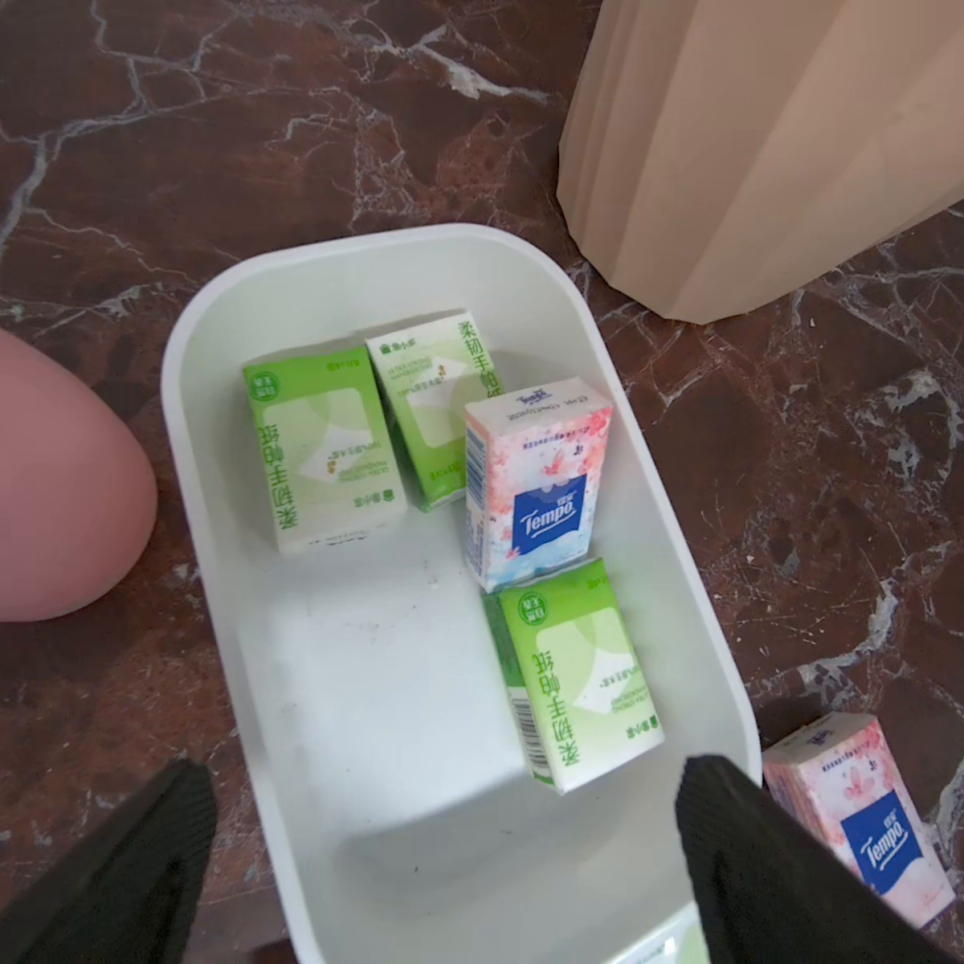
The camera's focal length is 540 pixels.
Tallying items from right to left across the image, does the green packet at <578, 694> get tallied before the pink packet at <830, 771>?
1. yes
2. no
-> 2
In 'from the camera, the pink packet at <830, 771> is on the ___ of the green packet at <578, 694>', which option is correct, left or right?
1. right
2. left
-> 1
